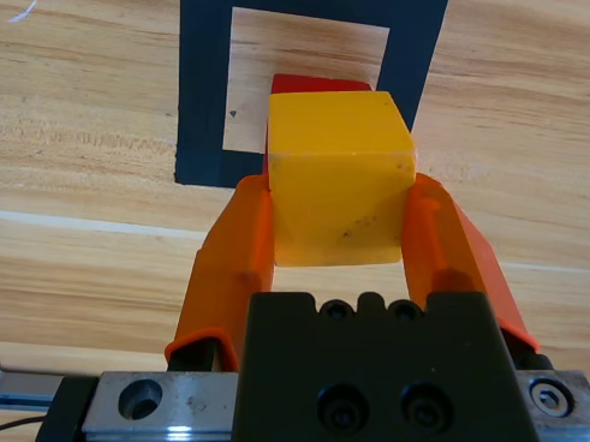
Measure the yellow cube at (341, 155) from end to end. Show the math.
Actual size ≈ 5.5 cm
Endpoints: (340, 91), (344, 264)
Size in the image = √((344 − 340)² + (264 − 91)²) = 173 px
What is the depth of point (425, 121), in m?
0.208
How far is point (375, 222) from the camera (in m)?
0.139
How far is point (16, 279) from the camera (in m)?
0.242
